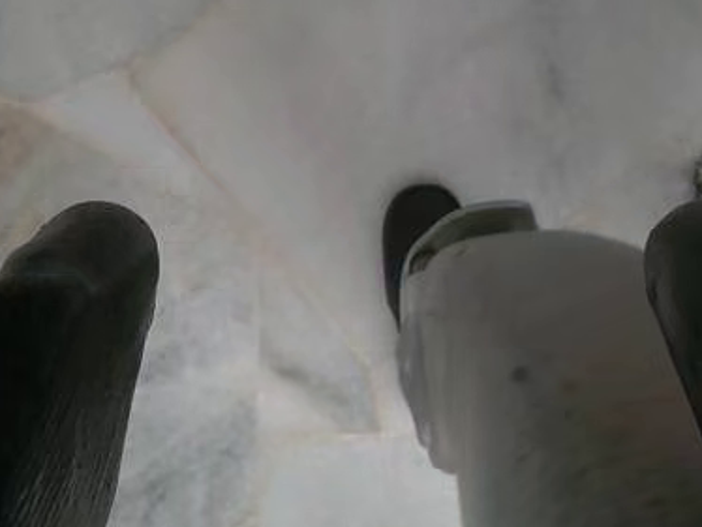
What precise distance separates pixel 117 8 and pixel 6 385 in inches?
21.16

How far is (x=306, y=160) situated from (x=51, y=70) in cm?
20.1

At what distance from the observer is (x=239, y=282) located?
580mm

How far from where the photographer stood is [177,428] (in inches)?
23.59

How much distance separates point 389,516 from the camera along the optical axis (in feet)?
2.007

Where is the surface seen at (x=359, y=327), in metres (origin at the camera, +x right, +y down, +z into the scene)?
(0.007, 0.048, 0.584)

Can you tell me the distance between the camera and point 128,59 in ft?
1.802

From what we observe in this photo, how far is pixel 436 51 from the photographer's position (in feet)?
1.784

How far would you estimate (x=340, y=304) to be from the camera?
58.1 centimetres

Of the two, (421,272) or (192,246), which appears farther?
(192,246)

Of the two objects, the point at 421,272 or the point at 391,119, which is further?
the point at 391,119

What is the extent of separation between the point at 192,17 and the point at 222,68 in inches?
1.68

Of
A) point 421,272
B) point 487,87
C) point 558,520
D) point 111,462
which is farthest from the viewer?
point 487,87

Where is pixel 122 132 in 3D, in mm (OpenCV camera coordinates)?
(-170, -98, 559)

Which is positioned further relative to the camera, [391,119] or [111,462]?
[391,119]

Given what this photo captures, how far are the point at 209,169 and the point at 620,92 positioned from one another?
308mm

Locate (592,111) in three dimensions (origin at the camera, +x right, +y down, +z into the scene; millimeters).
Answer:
(177, -111, 547)

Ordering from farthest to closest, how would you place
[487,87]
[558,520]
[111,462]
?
[487,87]
[558,520]
[111,462]

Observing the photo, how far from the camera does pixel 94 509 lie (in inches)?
3.18

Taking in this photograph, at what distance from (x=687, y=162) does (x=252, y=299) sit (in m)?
0.340

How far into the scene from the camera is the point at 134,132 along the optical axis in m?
0.559

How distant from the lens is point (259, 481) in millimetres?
608

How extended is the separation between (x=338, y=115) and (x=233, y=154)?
0.084m
